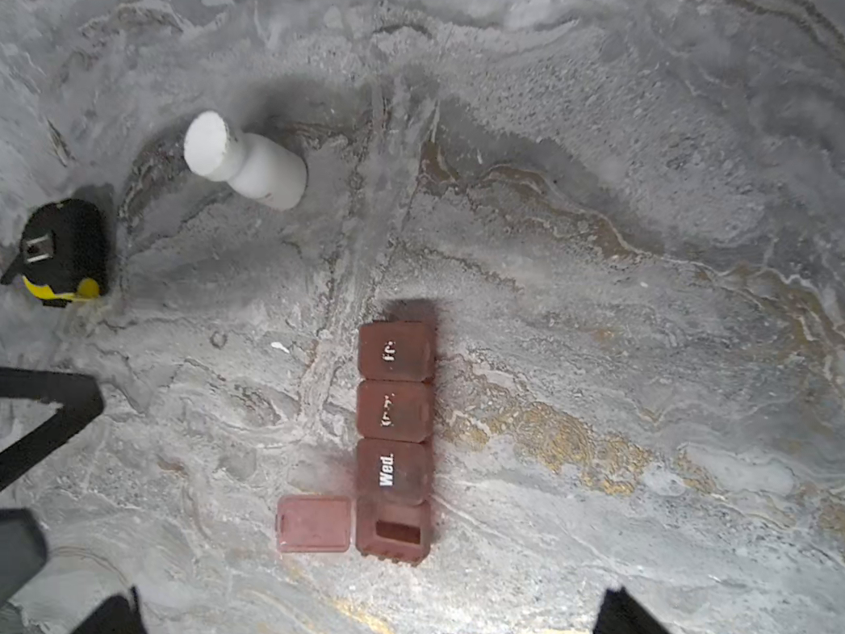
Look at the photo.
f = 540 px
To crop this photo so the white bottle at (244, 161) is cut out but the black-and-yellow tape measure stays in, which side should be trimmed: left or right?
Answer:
Right.
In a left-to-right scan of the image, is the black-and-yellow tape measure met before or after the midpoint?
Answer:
Before.
